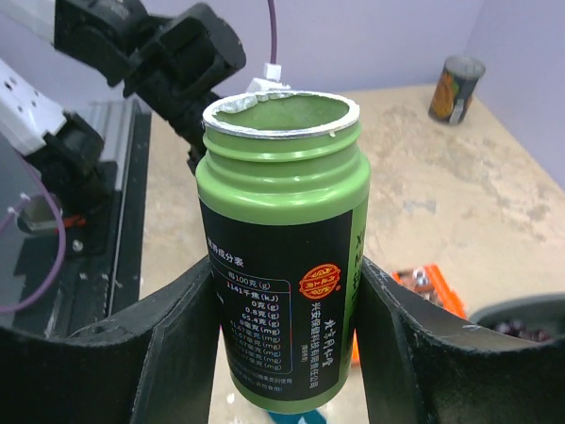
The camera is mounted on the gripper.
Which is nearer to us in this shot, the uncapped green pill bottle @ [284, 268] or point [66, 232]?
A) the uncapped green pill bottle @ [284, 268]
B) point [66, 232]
A
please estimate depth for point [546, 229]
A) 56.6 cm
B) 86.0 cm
A
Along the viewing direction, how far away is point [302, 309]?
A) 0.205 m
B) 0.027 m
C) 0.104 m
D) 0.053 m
C
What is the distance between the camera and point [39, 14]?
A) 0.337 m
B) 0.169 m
A
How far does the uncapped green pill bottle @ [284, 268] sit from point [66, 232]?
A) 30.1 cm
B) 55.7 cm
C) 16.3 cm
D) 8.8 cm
B
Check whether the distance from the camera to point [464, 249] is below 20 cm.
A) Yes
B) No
B
